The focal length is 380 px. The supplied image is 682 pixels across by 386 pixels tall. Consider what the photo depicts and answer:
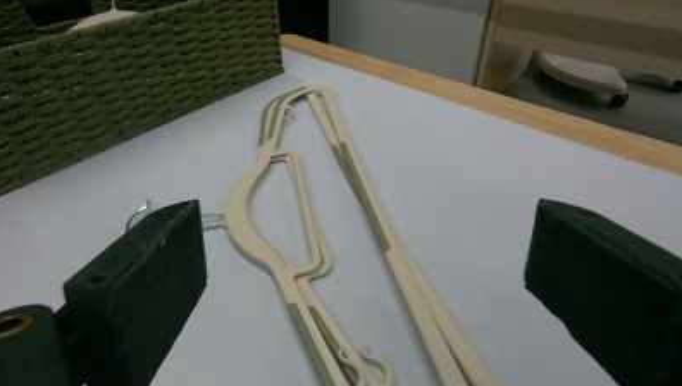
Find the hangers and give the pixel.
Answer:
(269,211)

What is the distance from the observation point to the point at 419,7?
1.461 m

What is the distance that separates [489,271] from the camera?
269 mm

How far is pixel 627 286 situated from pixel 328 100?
42.5 cm

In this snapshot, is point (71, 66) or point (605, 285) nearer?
point (605, 285)

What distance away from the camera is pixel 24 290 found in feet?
0.871

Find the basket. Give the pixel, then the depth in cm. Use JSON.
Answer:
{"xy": [123, 81], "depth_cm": 38.7}

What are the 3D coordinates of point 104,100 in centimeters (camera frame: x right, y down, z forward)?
(-24.6, -9.6, 37.9)

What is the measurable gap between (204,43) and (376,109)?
0.714ft

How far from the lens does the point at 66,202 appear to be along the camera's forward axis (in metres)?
0.339

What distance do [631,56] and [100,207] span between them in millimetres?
1454

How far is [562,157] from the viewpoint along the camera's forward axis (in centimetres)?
36.6

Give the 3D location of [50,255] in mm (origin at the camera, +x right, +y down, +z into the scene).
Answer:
(-231, 50, 290)

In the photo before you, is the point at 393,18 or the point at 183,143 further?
the point at 393,18

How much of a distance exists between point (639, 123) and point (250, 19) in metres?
1.683

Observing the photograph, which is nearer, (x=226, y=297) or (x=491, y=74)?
(x=226, y=297)

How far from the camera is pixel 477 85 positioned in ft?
4.966

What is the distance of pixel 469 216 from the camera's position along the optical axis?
12.23 inches

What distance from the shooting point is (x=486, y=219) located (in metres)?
0.308
